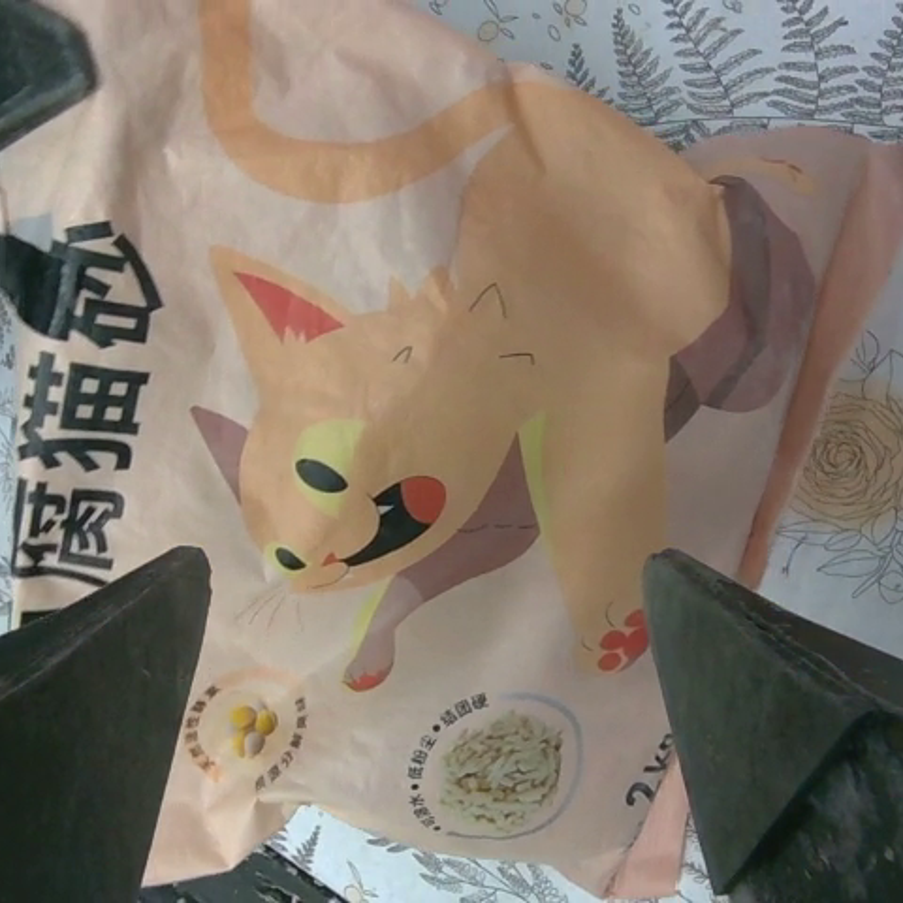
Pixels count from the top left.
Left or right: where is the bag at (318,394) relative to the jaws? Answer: Left
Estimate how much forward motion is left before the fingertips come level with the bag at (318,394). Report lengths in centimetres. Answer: 5.0 centimetres
